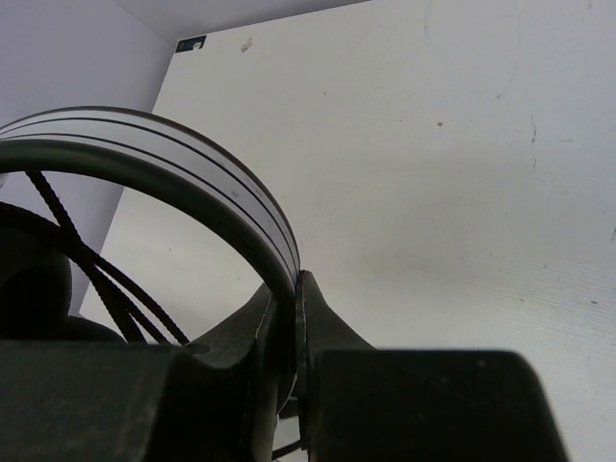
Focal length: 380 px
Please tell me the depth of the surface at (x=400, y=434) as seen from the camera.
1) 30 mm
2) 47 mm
1)
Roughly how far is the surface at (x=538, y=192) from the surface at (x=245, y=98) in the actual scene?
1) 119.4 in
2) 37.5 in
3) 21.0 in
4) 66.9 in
3)
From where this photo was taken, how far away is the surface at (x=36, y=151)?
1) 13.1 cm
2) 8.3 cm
2)
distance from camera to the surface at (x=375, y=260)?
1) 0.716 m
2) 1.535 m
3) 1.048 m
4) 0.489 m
4)
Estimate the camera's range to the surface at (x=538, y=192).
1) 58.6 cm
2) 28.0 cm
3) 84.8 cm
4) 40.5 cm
4)
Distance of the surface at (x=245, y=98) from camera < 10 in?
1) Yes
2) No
2)
